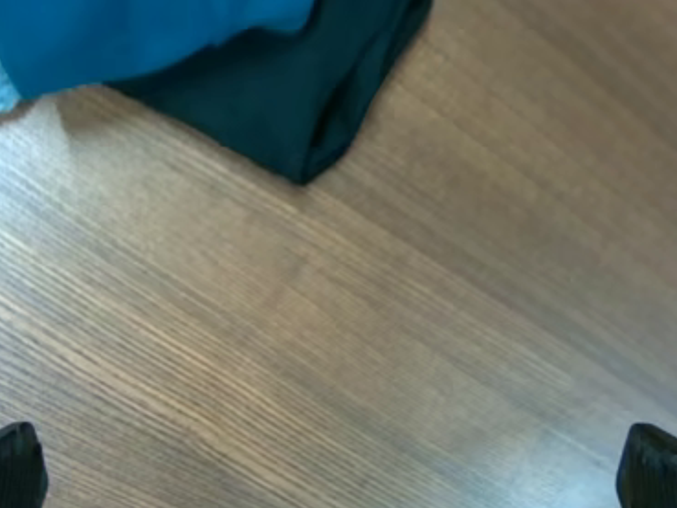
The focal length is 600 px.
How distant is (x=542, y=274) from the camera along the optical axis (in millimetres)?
325

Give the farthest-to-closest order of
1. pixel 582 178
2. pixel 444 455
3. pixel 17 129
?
pixel 582 178 → pixel 444 455 → pixel 17 129

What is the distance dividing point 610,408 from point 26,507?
1.061 feet

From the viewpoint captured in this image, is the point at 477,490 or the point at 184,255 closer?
the point at 184,255

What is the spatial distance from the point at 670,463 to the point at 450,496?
245 millimetres

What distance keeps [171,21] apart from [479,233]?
18.5 centimetres

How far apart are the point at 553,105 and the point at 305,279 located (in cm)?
17.0

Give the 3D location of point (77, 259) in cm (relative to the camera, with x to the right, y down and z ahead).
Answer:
(-11.1, 0.2, 25.4)

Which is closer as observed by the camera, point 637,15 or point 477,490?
point 477,490

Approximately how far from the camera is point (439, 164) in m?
0.306

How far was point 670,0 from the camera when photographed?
1.162 feet

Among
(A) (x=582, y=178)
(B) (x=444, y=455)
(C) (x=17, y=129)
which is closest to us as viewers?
(C) (x=17, y=129)

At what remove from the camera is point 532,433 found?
32.3 centimetres

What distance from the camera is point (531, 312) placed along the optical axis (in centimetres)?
32.3

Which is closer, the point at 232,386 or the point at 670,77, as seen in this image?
the point at 232,386

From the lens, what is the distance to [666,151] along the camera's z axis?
352mm

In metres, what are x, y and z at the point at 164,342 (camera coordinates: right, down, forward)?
(-0.077, 0.039, 0.265)

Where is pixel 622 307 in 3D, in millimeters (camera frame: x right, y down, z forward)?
(163, 30, 342)

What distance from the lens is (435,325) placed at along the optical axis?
305 mm

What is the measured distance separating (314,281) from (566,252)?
0.475 ft

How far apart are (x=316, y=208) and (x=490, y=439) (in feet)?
0.501

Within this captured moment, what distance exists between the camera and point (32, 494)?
3.65 inches

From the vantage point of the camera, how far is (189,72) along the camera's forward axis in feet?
0.779
